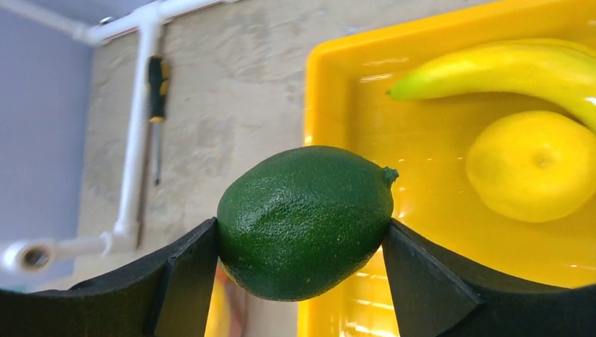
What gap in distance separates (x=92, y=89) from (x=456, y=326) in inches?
29.14

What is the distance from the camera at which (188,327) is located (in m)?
0.101

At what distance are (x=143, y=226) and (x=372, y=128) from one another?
1.277ft

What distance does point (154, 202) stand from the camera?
494 mm

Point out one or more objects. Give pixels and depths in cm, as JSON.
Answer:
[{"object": "lemon", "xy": [536, 165], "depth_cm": 18.8}, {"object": "dark green toy fruit", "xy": [304, 220], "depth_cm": 11.6}, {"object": "banana", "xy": [517, 64], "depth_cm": 20.0}]

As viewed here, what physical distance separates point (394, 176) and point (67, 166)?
683 mm

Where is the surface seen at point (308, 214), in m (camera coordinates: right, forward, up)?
(0.004, 0.117, -0.017)

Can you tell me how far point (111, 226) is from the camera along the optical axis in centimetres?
54.9

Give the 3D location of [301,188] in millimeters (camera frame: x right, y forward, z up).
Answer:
(1, 121, -8)

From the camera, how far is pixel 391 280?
0.129 metres

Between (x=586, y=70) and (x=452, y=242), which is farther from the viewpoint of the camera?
(x=452, y=242)

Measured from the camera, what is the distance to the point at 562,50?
191 millimetres

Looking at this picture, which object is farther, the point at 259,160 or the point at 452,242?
the point at 259,160

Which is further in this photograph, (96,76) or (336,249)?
(96,76)

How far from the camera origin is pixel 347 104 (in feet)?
1.077

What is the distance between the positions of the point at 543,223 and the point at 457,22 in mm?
165

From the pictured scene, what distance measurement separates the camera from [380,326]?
0.962 ft

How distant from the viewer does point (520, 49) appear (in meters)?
0.201
